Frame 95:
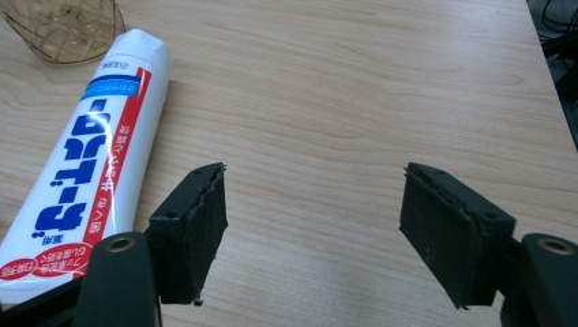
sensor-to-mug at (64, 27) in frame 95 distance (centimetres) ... 20.8
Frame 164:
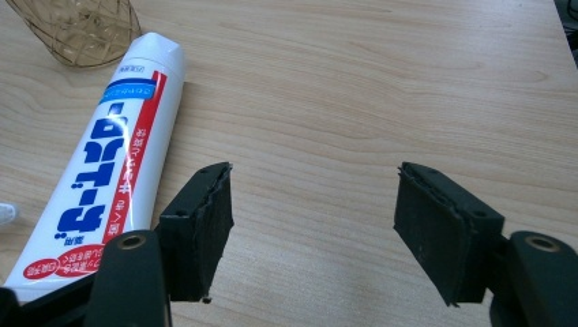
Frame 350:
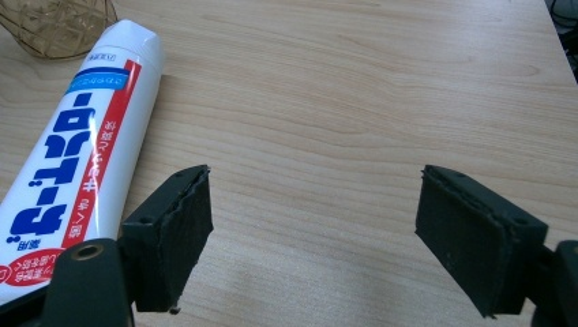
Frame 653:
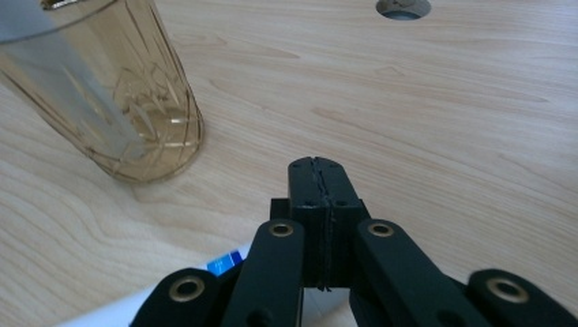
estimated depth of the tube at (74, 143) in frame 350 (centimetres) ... 13.4
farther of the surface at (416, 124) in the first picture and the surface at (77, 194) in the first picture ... surface at (416, 124) in the first picture
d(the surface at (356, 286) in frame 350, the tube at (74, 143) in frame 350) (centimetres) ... 14.0
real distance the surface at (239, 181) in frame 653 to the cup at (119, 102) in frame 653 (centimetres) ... 7.6
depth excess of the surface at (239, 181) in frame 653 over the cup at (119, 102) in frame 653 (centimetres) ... 3.7
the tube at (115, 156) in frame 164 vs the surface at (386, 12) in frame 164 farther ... surface at (386, 12) in frame 164
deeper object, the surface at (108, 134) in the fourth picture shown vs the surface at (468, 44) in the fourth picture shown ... surface at (468, 44) in the fourth picture shown
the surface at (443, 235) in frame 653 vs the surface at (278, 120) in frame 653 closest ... surface at (443, 235) in frame 653
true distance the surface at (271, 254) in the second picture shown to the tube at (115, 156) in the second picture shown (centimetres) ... 9.2
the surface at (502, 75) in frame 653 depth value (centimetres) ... 21.1
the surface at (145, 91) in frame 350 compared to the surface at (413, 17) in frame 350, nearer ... surface at (145, 91) in frame 350
